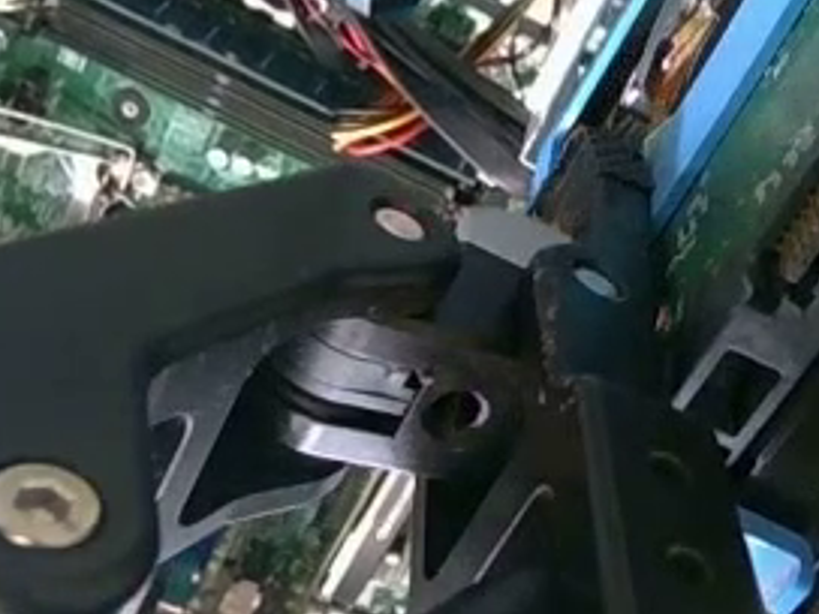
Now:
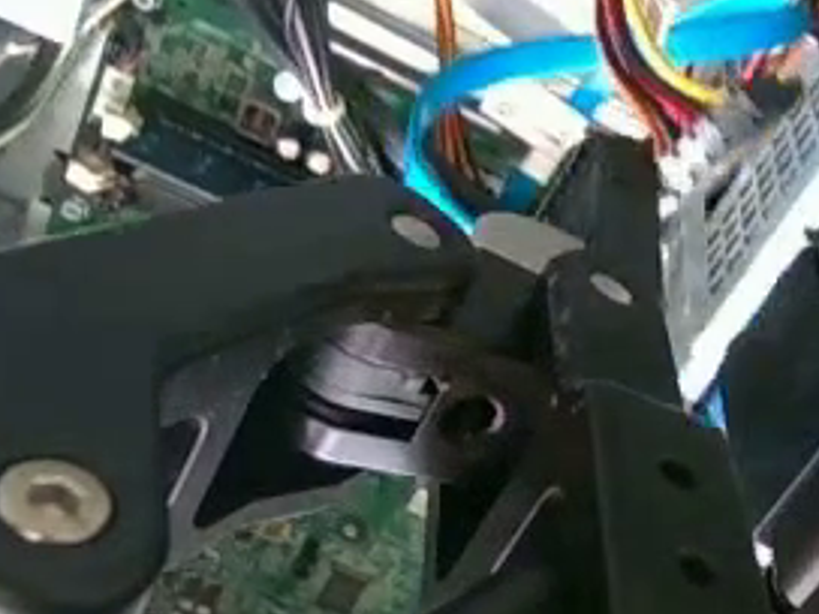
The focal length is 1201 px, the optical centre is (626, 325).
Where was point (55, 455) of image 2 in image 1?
on the gripper
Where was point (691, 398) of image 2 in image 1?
[538, 116]
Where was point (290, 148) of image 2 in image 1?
out of view
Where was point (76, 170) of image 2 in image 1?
out of view
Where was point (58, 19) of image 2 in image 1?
out of view
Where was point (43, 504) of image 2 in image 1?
on the gripper
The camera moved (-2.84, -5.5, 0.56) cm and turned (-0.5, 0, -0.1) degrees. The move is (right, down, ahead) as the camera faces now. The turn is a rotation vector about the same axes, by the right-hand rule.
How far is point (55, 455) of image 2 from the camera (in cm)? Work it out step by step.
Match in image 1: it moves with the camera, so can't triangulate
Depth: about 7.0 cm
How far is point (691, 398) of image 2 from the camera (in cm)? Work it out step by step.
Match in image 1: (538, 116)
Lens distortion: small
Corrected for the turn = (538, 116) rotated by (0.5, 0, 0.1) degrees = (538, 105)
Parallax in y = 105 - 398 = -293 px
Pixels from centre = 105 - 325 = -220 px
Depth = (focal length * move down - pixels from centre * move ahead) / parallax = (1201 * (-5.5) - (-220) * 0.56) / (-293) = (-6605.5 - (-123.2)) / (-293) = -6482.3 / (-293) = 22.1 cm
